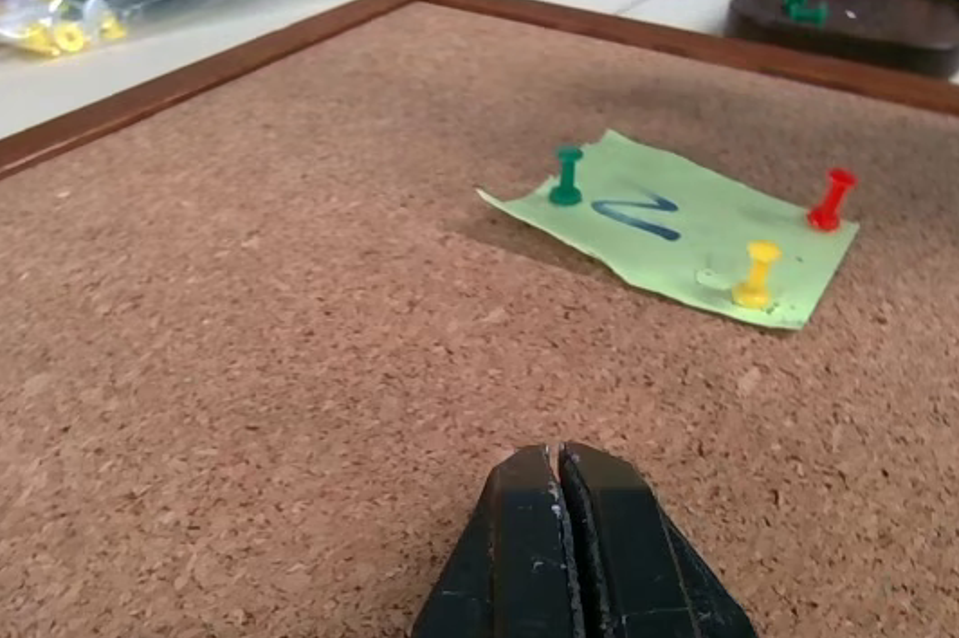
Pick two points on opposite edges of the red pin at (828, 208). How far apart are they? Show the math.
True span ≈ 1.4 cm
Endpoints: (818, 229), (847, 171)
Span in the image = √((847 − 818)² + (229 − 171)²) = 65 px
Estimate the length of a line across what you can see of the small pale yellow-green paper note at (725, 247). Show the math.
True span ≈ 7.2 cm
Endpoints: (546, 179), (827, 286)
Span in the image = √((827 − 546)² + (286 − 179)²) = 301 px
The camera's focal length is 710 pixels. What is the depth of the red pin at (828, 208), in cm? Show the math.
Distance from the camera = focal length × true span ÷ span in the image = 710 × 1.4 ÷ 65 = 15.3 cm
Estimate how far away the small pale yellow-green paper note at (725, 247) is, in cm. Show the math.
Distance from the camera = focal length × true span ÷ span in the image = 710 × 7.2 ÷ 301 = 17.0 cm
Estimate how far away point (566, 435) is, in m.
0.120
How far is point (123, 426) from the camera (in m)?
0.121
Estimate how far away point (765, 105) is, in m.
0.216
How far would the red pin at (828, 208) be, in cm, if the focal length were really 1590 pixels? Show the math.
Distance from the camera = focal length × true span ÷ span in the image = 1590 × 1.4 ÷ 65 = 34.2 cm
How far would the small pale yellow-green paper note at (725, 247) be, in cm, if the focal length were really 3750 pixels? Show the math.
Distance from the camera = focal length × true span ÷ span in the image = 3750 × 7.2 ÷ 301 = 89.7 cm
